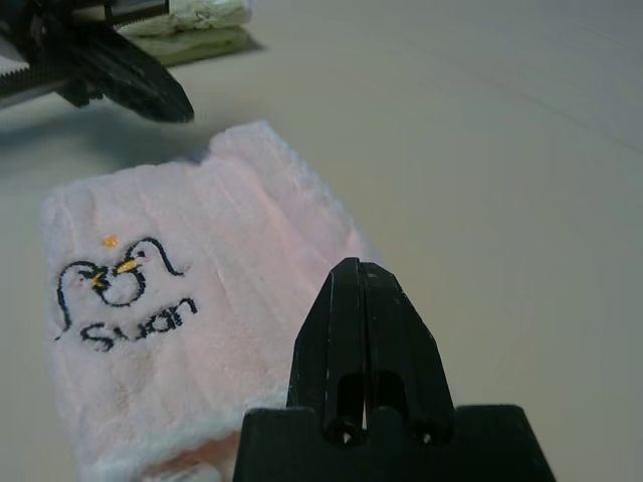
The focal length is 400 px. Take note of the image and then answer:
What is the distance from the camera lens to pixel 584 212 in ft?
0.864

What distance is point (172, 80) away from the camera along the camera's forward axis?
225mm

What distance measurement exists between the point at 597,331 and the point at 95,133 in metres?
0.355

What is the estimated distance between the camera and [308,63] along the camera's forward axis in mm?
421

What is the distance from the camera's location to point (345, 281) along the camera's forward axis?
0.107m

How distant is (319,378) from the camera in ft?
0.256

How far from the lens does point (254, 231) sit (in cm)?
17.9

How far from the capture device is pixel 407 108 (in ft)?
1.171

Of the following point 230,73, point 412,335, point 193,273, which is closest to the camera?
point 412,335

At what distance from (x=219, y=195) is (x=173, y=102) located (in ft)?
0.223

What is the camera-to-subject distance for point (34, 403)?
6.16 inches

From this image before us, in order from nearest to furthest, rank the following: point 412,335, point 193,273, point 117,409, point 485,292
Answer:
point 412,335 < point 117,409 < point 193,273 < point 485,292

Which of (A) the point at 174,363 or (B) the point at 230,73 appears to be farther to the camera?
(B) the point at 230,73

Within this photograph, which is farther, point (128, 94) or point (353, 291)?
point (128, 94)

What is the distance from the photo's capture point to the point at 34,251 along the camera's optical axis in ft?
0.700

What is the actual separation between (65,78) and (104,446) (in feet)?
0.701

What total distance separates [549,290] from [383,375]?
0.574ft

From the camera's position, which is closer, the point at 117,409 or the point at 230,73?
the point at 117,409

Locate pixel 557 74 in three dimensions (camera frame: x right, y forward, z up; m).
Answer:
(0.270, 0.440, 0.190)

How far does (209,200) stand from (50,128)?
204 millimetres

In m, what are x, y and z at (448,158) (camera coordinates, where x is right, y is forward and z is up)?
(0.100, 0.302, 0.065)

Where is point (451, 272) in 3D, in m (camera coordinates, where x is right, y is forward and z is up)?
(0.074, 0.218, -0.017)

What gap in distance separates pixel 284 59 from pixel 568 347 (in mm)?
380
